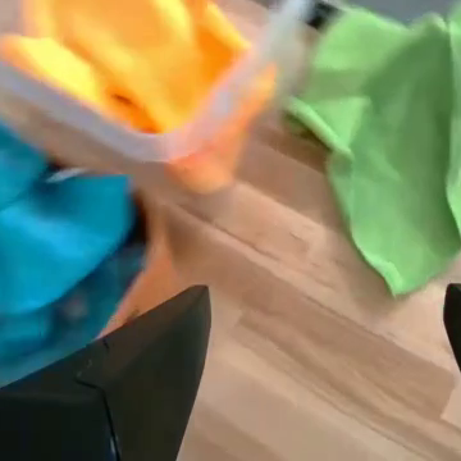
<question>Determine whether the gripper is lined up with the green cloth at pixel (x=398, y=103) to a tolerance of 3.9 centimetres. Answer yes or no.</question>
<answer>No</answer>
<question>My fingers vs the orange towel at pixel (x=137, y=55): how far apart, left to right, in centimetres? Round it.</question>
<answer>12 centimetres left</answer>
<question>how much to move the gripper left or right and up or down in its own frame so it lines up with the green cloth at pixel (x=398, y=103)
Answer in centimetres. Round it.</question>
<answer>8 centimetres right and 3 centimetres up</answer>
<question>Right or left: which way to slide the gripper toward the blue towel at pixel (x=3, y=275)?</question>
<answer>Left</answer>
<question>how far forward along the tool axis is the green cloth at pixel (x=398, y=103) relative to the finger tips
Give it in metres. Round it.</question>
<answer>Around 0.29 metres</answer>
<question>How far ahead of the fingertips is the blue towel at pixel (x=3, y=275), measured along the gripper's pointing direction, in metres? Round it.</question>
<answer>Around 0.12 metres</answer>
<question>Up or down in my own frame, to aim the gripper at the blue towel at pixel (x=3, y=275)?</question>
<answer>Down</answer>
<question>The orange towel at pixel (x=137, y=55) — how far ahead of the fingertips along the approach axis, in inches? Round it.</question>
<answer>Around 8 inches</answer>
